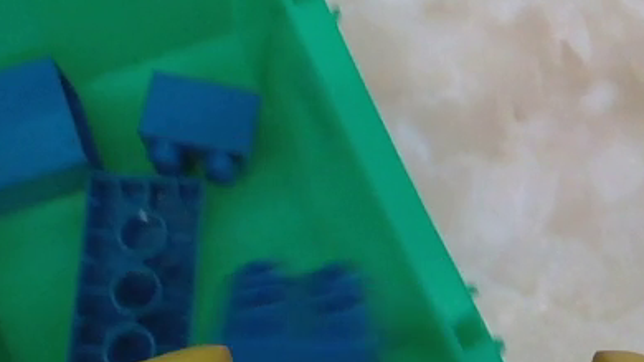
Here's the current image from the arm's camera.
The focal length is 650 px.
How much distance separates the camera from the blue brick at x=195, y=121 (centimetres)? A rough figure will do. 18
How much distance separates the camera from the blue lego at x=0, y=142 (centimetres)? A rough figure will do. 17
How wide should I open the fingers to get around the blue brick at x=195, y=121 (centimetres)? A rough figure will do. 3
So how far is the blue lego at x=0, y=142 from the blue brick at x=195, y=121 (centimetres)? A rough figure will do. 5
